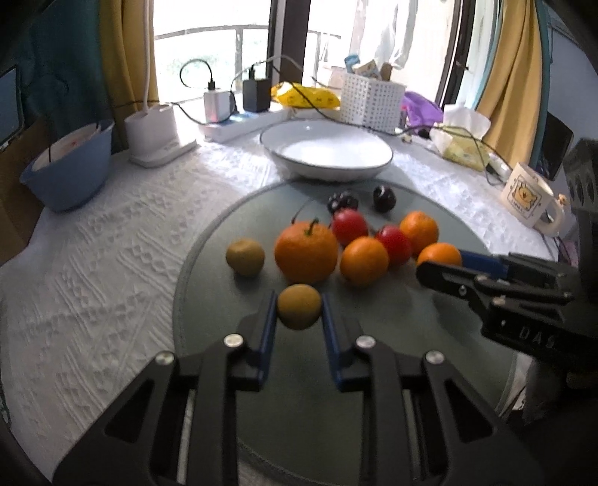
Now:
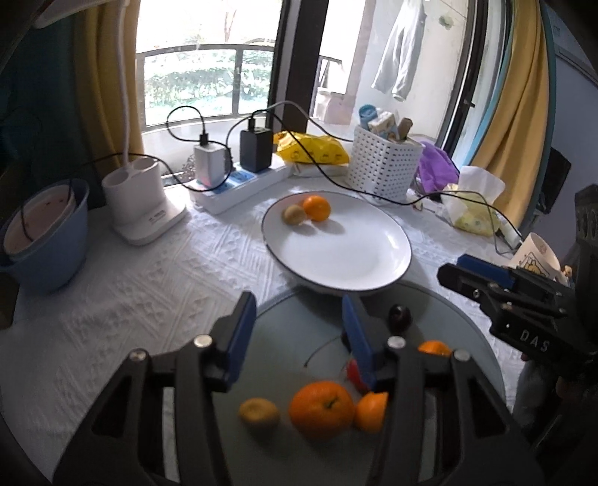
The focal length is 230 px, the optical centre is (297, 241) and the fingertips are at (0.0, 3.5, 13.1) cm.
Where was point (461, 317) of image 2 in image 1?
[447, 214]
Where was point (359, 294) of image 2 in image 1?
[345, 177]
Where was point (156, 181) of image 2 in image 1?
[170, 119]
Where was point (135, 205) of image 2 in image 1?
[152, 137]
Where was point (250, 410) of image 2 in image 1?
[236, 244]
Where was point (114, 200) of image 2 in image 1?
[134, 133]
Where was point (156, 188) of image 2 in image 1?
[170, 125]
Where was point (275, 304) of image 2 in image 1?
[270, 188]
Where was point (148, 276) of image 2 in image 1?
[161, 182]
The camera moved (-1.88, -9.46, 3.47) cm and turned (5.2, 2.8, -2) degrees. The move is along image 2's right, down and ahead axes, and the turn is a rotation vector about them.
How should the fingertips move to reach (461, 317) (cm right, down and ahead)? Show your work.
Same point in image 1: (447, 214)
Lens distortion: too large to triangulate
Depth by eye ~ 21.3 cm
Right of the camera ~ 19.7 cm
Down from the camera ~ 9.1 cm
Offset = (right, down, depth) - fingertips = (19.7, 9.1, 21.3) - (0.0, 3.5, 13.1) = (19.7, 5.6, 8.2) cm
If I closed now, would that point be between the fingertips? no
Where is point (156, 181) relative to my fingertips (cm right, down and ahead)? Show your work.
Same point in image 1: (170, 119)
Lens distortion: too large to triangulate
Depth by eye ~ 26.2 cm
Right of the camera ~ -19.2 cm
Down from the camera ~ -8.1 cm
Offset = (right, down, depth) - fingertips = (-19.2, -8.1, 26.2) - (0.0, 3.5, 13.1) = (-19.2, -11.6, 13.1) cm
If I closed now, would that point be between the fingertips? no
